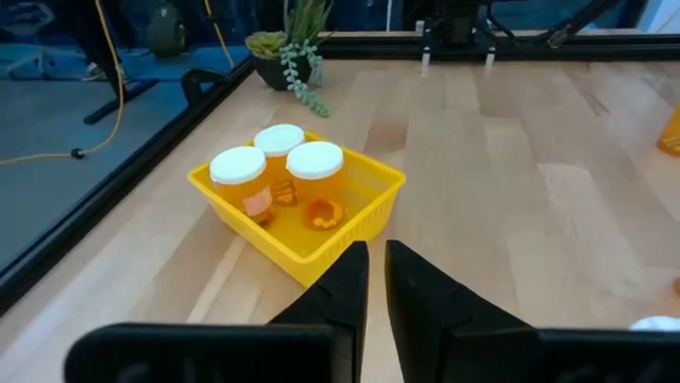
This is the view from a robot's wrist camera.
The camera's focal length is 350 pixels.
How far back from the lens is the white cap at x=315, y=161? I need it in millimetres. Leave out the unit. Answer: 274
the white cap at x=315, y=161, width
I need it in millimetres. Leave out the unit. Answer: 45
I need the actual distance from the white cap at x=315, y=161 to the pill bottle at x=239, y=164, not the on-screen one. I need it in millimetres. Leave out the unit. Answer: 62
